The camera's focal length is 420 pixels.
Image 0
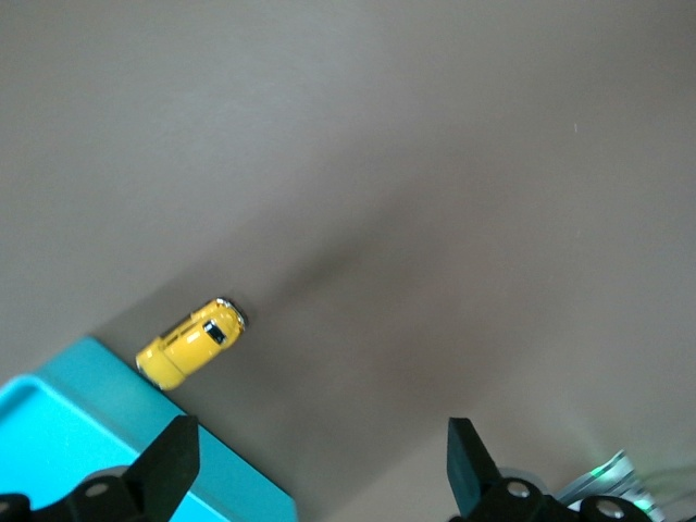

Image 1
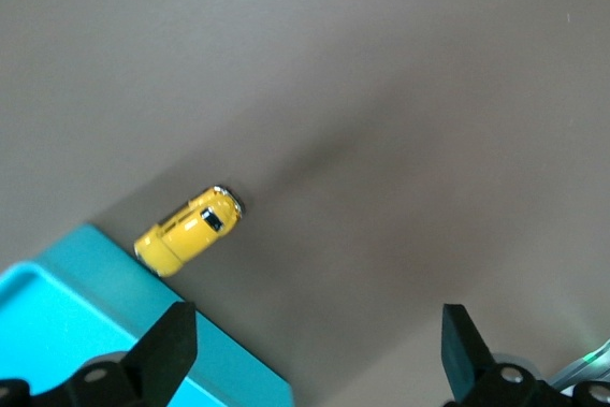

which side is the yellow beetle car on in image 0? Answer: left
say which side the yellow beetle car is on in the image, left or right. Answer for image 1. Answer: left
